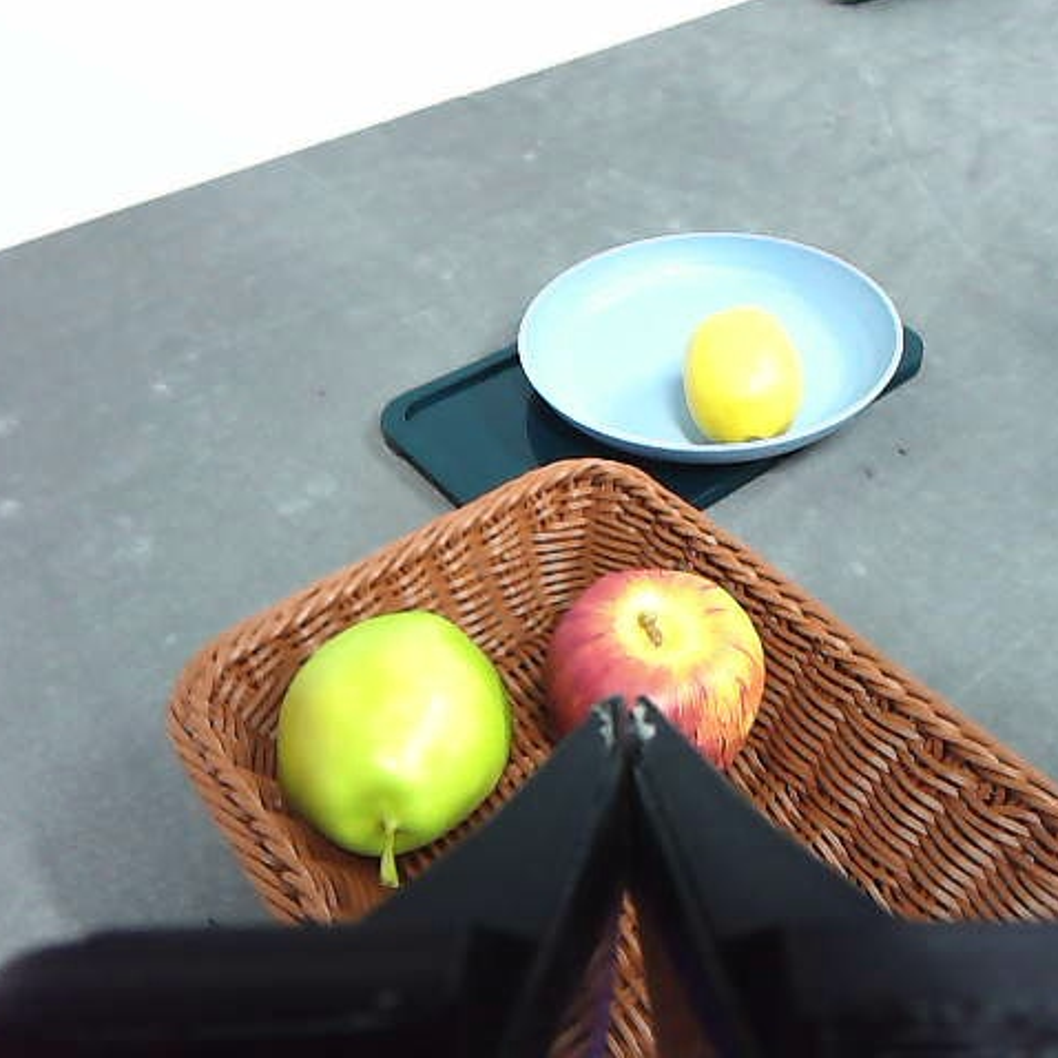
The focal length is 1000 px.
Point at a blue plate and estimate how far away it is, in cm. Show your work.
Pixel: (605, 333)
Opposite edges: (519, 347), (901, 347)
Span in the image = 901 − 519 = 382 px
Real span ≈ 19.9 cm
Distance from the camera = focal length × real span / span in the image = 1000 × 19.9 / 382 = 52.1 cm
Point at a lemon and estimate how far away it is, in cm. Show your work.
Pixel: (744, 384)
Opposite edges: (685, 374), (802, 374)
Span in the image = 802 − 685 = 117 px
Real span ≈ 5.7 cm
Distance from the camera = focal length × real span / span in the image = 1000 × 5.7 / 117 = 48.7 cm
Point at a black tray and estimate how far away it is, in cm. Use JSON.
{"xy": [472, 428], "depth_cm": 52.4}
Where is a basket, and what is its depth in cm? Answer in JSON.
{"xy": [857, 760], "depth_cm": 33.5}
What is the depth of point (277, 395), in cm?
55.8
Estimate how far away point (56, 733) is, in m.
0.40
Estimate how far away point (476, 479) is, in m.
0.50
